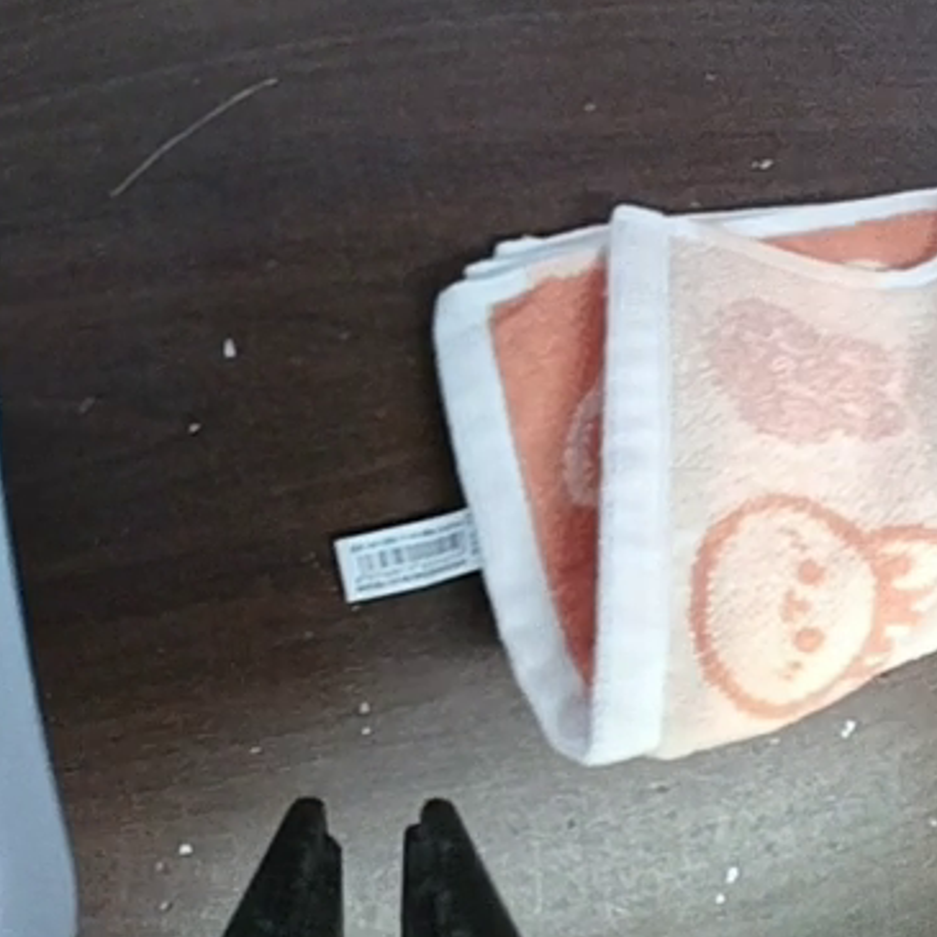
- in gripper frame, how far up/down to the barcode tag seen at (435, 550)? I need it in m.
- Move 0.032 meters down.
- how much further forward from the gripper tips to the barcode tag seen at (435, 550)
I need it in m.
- Approximately 0.106 meters.
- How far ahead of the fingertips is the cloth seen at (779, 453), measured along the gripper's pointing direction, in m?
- I'd say 0.095 meters.
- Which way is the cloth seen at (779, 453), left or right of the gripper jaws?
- Hmm, right.
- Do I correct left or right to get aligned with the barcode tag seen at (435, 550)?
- Pretty sure it's right.
